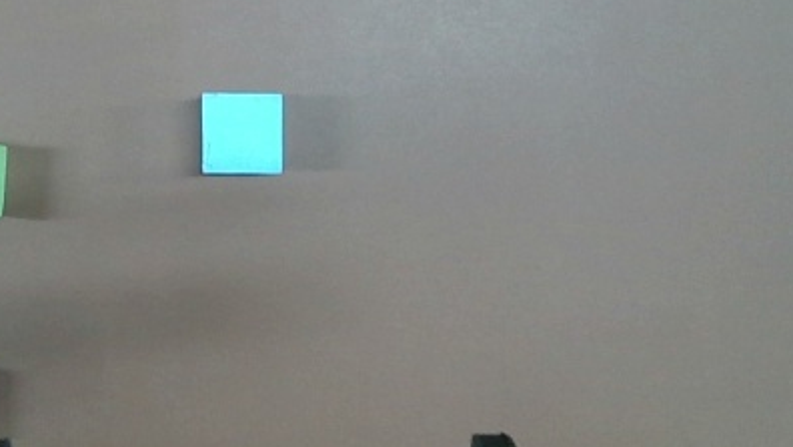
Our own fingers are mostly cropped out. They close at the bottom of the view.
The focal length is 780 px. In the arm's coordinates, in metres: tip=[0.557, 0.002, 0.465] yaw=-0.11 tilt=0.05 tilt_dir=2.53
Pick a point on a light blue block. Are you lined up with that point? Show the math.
Light blue block: at (241, 121)
Where the gripper would land: (303, 183)
Gap right in the picture ≈ -0.043 m
Gap up in the picture ≈ 0.054 m
Picture right, in the arm's axes = (cos(yaw), sin(yaw)) = (cos(-0.11), sin(-0.11)) = (0.994, -0.110)
Picture up, in the arm's axes = (-sin(yaw), cos(yaw)) = (0.110, 0.994)
Move = gap right · picture right + gap up · picture up = -0.043 · (0.994, -0.110) + 0.054 · (0.110, 0.994) = (-0.037, 0.058) m
Goal = tip + move = (0.557, 0.002) + (-0.037, 0.058) = (0.520, 0.060) m
Distance to move = √((-0.037)² + 0.058²) = 0.069 m
Lined up (within 0.02 m)? 0.069 ≥ 0.02, so no
